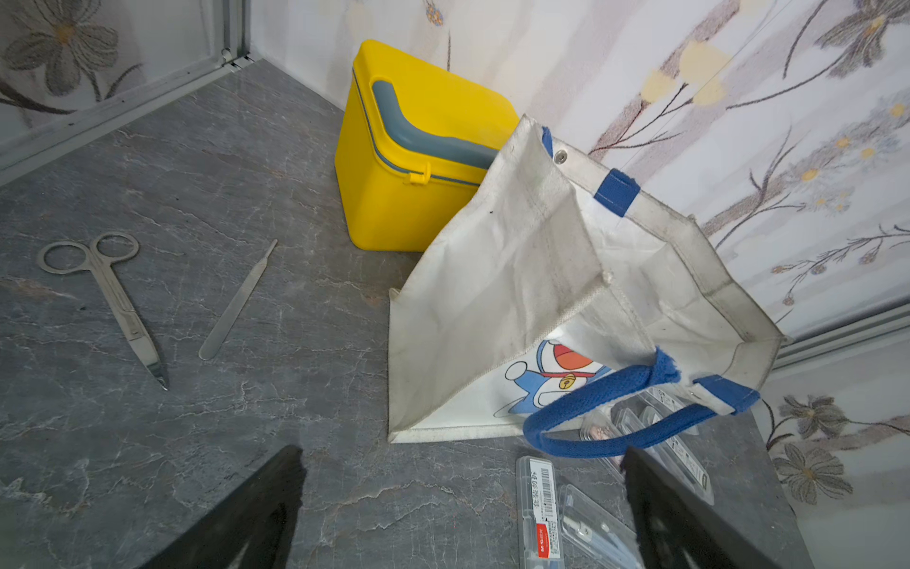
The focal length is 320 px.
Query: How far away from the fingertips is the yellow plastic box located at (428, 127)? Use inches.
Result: 10.4
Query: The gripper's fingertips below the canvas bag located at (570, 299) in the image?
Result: yes
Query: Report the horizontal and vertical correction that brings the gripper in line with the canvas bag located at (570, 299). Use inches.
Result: right by 2.1 / up by 0.4
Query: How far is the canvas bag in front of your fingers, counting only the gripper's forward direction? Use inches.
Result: 2.9
